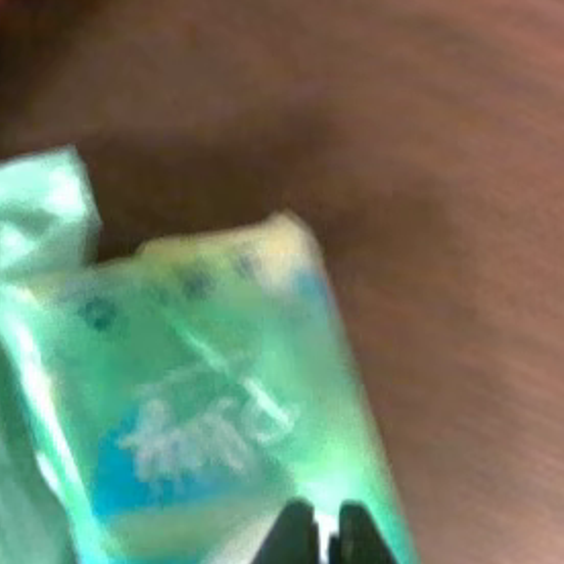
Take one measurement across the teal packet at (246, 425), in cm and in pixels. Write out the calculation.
Physical span ~ 4.5 cm
Edges: (55, 487), (360, 389)
Span in pixels = sqrt((360 - 55)**2 + (487 - 389)**2) = 320 px
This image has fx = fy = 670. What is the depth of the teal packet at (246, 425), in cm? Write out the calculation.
Distance from the camera = focal length * physical span / span in pixels = 670 * 4.5 / 320 = 9.4 cm
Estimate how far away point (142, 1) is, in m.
0.133
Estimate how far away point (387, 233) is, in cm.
12.8
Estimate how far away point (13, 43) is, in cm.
13.6
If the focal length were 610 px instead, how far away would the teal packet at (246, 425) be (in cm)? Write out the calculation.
Distance from the camera = focal length * physical span / span in pixels = 610 * 4.5 / 320 = 8.6 cm
